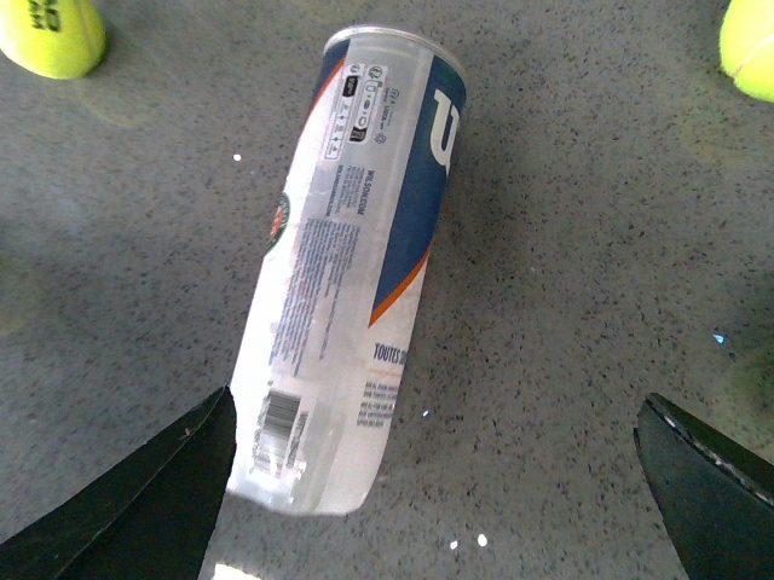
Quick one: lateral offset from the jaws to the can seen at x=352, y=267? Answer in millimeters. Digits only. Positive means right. -22
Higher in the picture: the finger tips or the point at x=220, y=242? the point at x=220, y=242
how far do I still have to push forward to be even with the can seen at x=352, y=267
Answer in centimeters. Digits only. 9.8
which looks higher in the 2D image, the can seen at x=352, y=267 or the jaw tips the can seen at x=352, y=267
